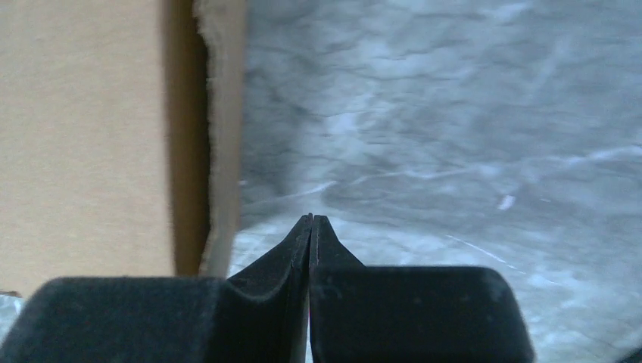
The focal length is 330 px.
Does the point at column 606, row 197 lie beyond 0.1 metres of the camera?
yes
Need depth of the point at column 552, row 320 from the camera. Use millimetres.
It's 184 millimetres away.
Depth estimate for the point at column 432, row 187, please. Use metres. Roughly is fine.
The depth is 0.16 metres.
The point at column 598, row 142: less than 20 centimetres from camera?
yes
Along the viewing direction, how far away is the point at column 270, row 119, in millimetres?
It's roughly 151 millimetres from the lens.
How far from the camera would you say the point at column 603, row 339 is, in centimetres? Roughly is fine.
I'd estimate 19 centimetres.
